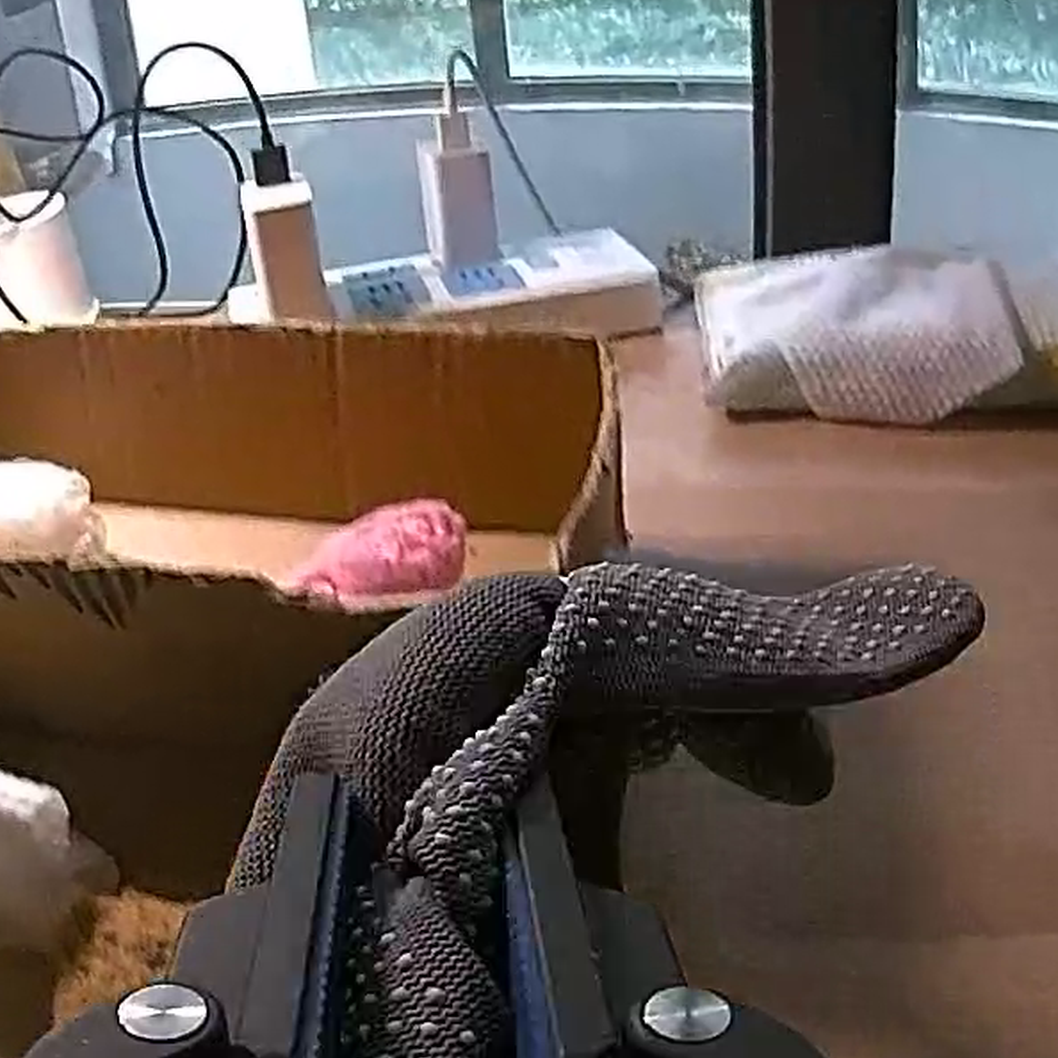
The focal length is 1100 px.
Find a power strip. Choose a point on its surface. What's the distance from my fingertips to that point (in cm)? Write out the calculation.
Where the fingertips would meet: at (423, 816), depth ~ 12.9 cm
Power strip: at (585, 285), depth ~ 46.6 cm
Forward = object depth - fingertip depth = 46.6 - 12.9 = 33.7 cm
Right of the fingertips ~ 7.3 cm
Down from the fingertips ~ -13.5 cm
Distance = sqrt(forward**2 + right**2 + down**2) = sqrt(33.7**2 + 7.3**2 + (-13.5)**2) = 37.0 cm
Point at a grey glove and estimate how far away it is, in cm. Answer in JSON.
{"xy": [446, 713], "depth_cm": 12.7}
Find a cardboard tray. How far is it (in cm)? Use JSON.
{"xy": [139, 681], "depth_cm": 26.1}
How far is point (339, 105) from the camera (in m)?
1.984
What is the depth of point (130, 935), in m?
0.203
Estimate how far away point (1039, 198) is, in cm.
164.4
